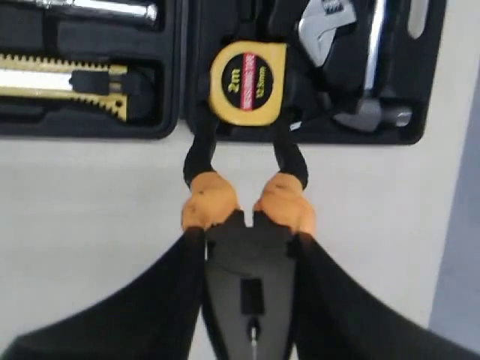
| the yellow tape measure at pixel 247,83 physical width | 0.055 meters |
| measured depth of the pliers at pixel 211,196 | 0.122 meters |
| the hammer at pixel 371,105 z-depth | 0.306 meters |
